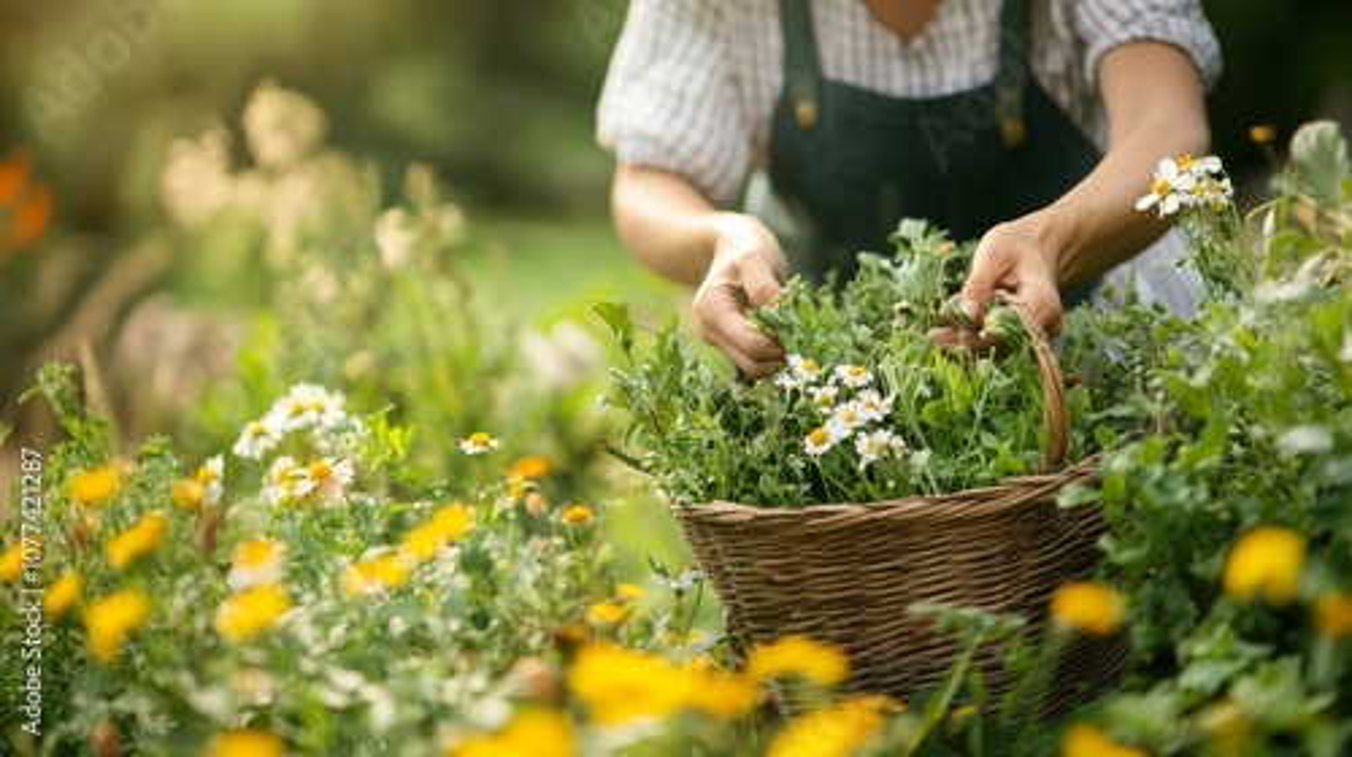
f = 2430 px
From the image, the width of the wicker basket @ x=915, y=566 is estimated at 1 foot.
